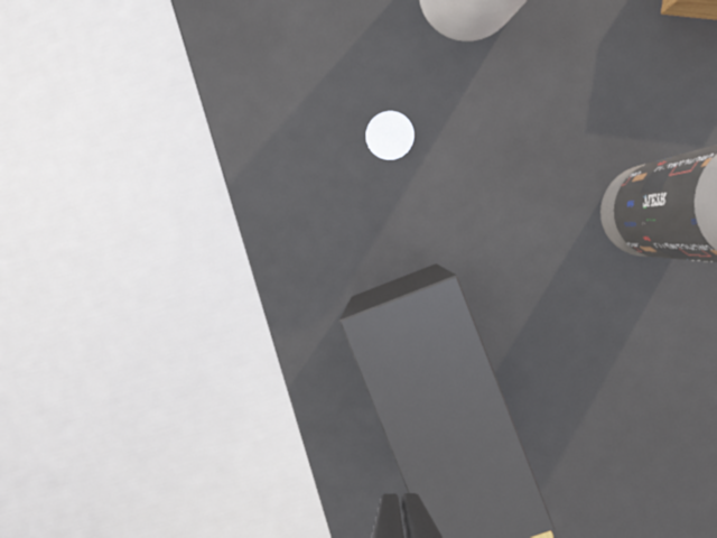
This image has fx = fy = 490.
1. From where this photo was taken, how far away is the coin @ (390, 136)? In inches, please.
10.3 inches
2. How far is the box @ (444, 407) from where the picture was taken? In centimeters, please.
19.4 centimeters
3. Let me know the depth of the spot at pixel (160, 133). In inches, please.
37.3 inches
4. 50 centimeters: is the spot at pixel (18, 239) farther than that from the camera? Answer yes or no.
yes
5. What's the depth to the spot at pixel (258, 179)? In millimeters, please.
270 millimeters
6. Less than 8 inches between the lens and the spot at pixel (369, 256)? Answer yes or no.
no
